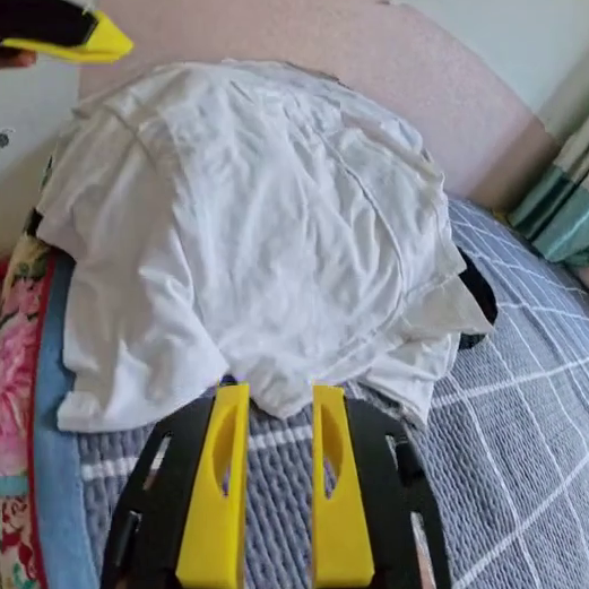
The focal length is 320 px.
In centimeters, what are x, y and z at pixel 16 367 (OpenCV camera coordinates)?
(-26.0, 4.7, 22.6)

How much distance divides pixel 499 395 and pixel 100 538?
21.31 inches

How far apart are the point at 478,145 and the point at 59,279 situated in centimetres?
162.7

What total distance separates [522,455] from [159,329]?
0.499 metres

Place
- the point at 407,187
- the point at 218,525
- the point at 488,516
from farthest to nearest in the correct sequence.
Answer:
1. the point at 407,187
2. the point at 488,516
3. the point at 218,525

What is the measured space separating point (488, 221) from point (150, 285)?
4.924ft

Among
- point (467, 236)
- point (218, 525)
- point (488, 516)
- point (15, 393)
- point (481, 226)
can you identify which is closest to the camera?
point (218, 525)

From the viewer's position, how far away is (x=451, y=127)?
3.958 feet

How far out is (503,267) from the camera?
2.983ft

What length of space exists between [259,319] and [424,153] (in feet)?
2.626

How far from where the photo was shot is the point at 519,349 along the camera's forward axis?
555 mm

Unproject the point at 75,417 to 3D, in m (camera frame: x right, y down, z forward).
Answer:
(-0.167, 0.081, 0.193)

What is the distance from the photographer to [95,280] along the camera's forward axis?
0.271 meters

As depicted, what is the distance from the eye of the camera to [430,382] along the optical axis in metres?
0.370

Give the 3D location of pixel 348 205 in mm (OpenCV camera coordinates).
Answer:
(62, -105, 371)

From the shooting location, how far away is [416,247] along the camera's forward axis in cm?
39.6

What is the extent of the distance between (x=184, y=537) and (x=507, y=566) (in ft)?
1.325

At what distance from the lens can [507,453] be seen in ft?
1.127

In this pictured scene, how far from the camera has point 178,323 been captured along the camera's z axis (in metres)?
0.244

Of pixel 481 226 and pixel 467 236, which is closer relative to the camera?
pixel 467 236

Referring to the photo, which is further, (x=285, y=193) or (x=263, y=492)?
(x=285, y=193)

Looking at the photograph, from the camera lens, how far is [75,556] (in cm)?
13.4

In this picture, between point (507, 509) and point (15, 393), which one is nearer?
point (15, 393)
